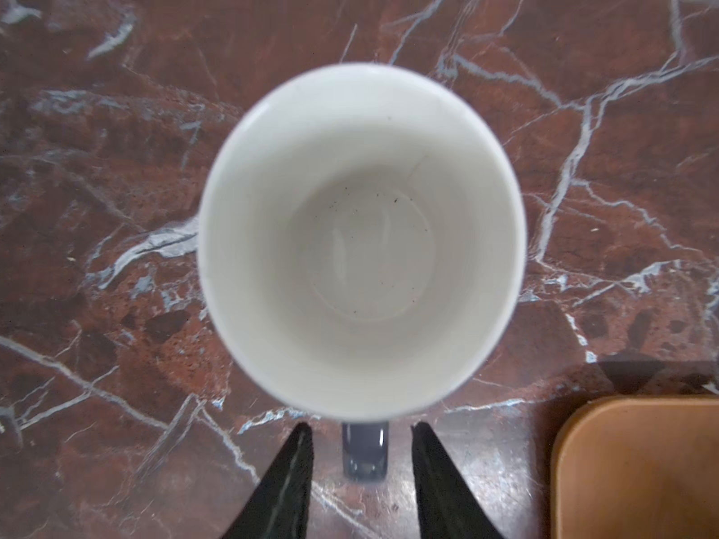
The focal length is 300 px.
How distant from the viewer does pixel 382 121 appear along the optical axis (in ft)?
0.30

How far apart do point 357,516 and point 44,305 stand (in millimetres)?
216

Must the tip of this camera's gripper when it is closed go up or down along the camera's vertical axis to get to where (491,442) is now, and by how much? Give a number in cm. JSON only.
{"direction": "down", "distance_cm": 3.7}

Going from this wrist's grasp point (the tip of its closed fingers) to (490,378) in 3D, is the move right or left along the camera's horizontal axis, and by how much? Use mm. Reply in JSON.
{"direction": "right", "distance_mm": 71}

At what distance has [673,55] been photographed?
15.2 cm

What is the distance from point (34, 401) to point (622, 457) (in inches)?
13.07

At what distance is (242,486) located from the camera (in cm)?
17.5

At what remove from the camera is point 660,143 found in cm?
15.4

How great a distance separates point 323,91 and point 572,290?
155mm

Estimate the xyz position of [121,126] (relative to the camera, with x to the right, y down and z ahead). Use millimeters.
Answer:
(-136, -77, 174)

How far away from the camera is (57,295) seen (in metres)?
0.18

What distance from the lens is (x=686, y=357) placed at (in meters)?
0.15

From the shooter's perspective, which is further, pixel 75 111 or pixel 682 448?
pixel 75 111

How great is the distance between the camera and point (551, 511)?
6.19 inches

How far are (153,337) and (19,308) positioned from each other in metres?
0.08

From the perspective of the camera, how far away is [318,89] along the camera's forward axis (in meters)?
0.08

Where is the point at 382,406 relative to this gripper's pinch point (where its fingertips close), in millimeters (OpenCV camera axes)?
(6, -16, -12)

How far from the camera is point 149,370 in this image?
0.581 ft

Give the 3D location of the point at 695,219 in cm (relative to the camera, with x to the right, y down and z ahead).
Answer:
(17.2, -2.4, 15.3)

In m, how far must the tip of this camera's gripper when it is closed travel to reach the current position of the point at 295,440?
0.02

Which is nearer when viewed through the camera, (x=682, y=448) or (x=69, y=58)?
(x=682, y=448)

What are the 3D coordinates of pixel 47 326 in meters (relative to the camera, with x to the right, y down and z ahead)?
(-0.185, 0.031, 0.181)

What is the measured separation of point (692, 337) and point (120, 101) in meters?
0.33

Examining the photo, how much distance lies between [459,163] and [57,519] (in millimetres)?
286
